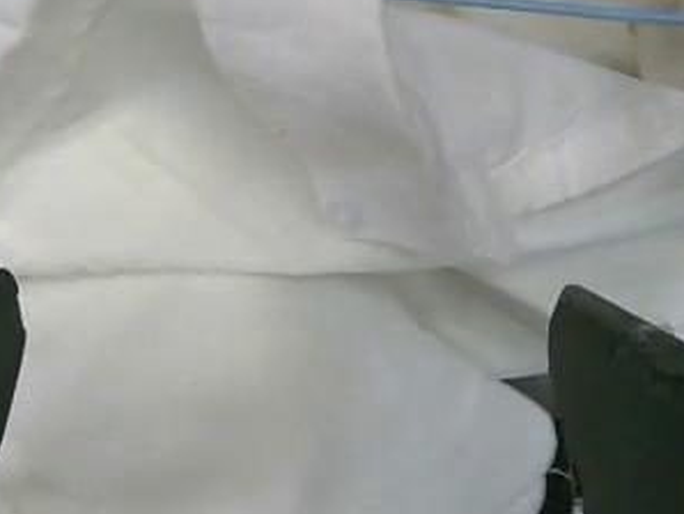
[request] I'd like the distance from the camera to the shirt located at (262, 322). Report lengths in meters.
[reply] 0.261 m.
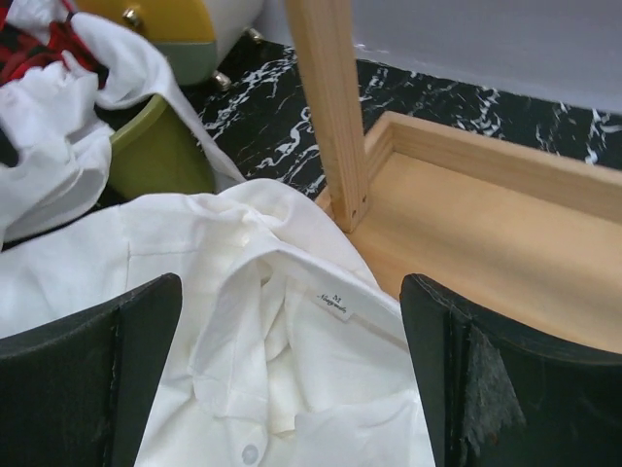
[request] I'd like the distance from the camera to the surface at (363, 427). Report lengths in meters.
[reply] 0.252 m.
